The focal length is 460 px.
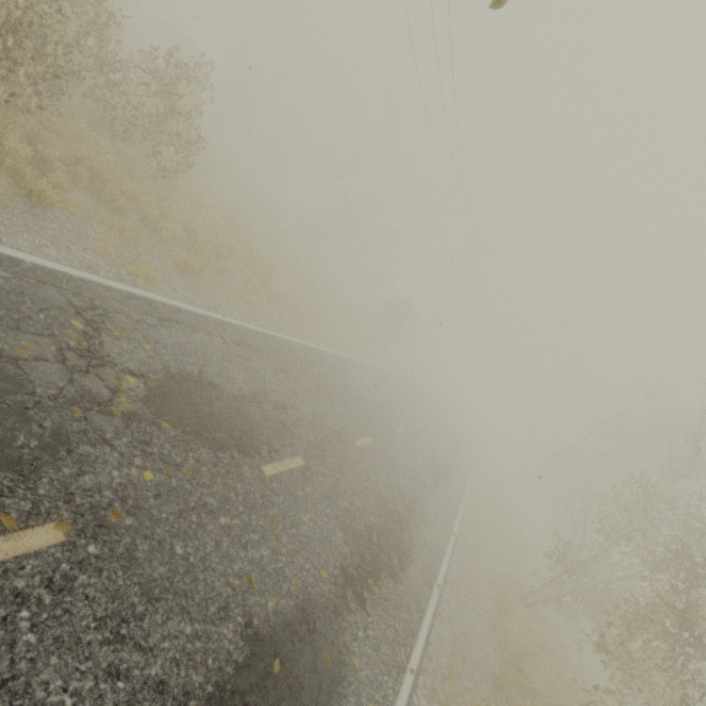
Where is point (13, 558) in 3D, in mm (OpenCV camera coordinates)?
(-2445, 1480, 3293)

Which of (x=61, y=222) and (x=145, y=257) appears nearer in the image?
(x=61, y=222)

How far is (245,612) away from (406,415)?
52.0 feet

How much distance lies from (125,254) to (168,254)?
164 centimetres

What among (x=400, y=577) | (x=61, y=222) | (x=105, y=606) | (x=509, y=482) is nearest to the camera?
(x=105, y=606)

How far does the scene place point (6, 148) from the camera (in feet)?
22.4

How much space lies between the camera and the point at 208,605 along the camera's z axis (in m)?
4.54

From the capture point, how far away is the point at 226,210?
17344mm

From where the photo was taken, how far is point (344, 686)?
5.58 m

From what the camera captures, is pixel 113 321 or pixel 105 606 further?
pixel 113 321

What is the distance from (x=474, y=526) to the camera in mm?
18040

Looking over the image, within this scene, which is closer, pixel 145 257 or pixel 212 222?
pixel 145 257

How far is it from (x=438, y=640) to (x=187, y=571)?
21.3ft

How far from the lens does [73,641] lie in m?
3.30

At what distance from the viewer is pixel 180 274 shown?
33.0ft

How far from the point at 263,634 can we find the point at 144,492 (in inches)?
77.3

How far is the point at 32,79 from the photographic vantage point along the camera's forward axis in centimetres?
843

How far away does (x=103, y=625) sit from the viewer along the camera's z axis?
3.55m

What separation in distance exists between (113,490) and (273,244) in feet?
59.6

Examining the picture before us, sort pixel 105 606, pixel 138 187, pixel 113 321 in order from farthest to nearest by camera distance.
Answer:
1. pixel 138 187
2. pixel 113 321
3. pixel 105 606

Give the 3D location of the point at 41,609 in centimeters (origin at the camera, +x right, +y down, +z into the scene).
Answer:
(-221, 181, 324)
